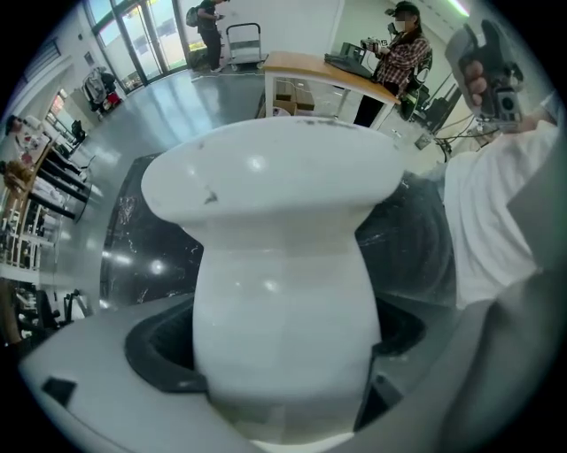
Can you tell me which is farther away, the spot at [389, 124] or the spot at [259, 108]? Use a full sentence. Answer: Depth comparison of the spot at [389, 124] and the spot at [259, 108]: the farther is the spot at [389, 124].
Can you tell me which is farther away, the spot at [307, 115] or the spot at [246, 108]? Use a full sentence. Answer: Depth comparison of the spot at [307, 115] and the spot at [246, 108]: the farther is the spot at [307, 115].
what depth is the spot at [191, 128] at
Use a full sentence. Answer: In camera coordinates, the spot at [191, 128] has a depth of 93.0 cm.
Is it more than 200 cm from the camera to the spot at [205, 115]? Answer: no
Estimate the camera's range to the spot at [244, 106]. Use a full sentence. Answer: The distance from the camera to the spot at [244, 106] is 104.0 cm.
